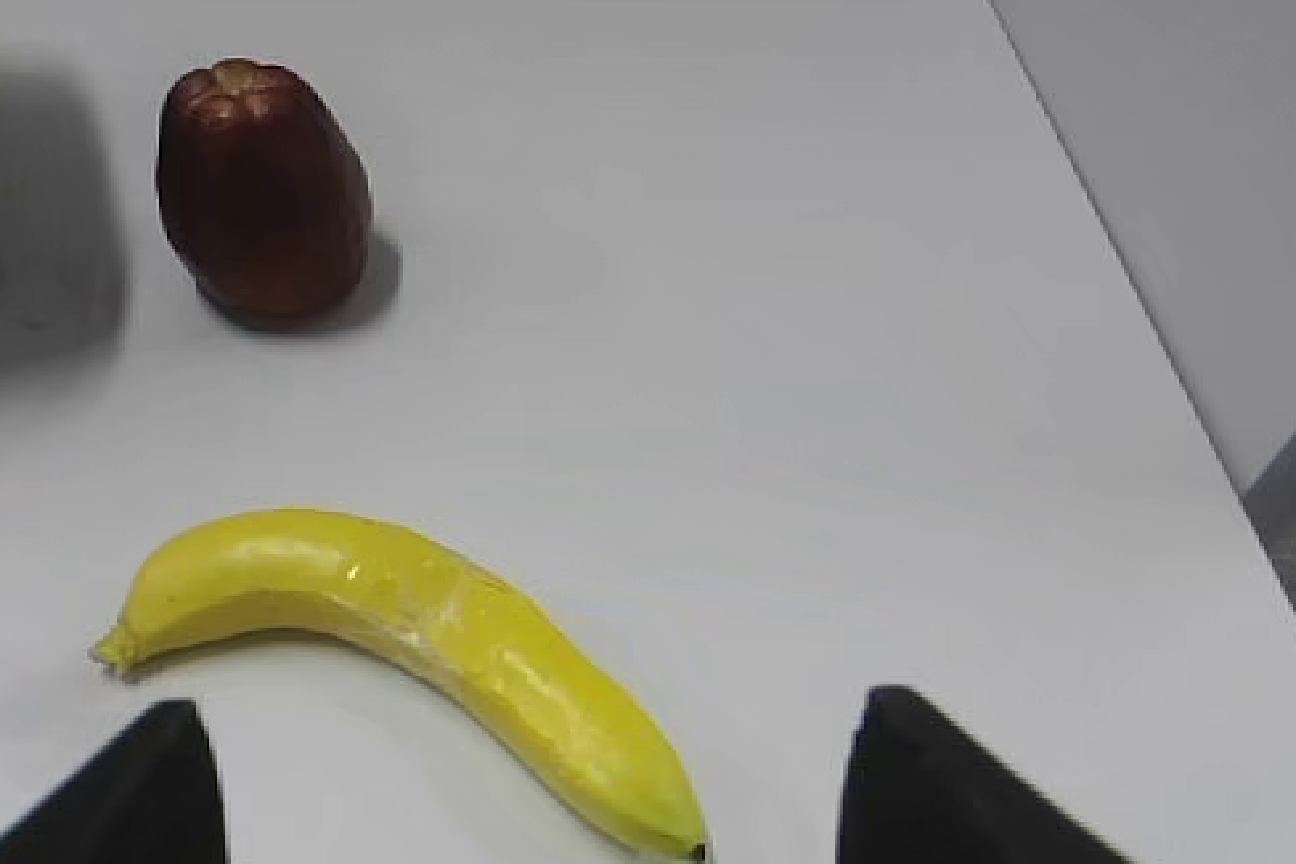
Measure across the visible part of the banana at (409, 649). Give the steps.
Actual size ≈ 15.1 cm
Endpoints: (146, 559), (664, 737)
Size in the image = √((664 - 146)² + (737 - 559)²) = 548 px
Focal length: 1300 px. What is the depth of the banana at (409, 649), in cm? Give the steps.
Depth = focal length × actual size / size in the image = 1300 × 15.1 / 548 = 35.8 cm
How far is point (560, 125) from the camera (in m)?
0.53
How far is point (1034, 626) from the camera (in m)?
0.39
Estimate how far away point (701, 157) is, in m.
0.51
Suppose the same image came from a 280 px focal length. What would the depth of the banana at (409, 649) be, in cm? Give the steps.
Depth = focal length × actual size / size in the image = 280 × 15.1 / 548 = 7.7 cm
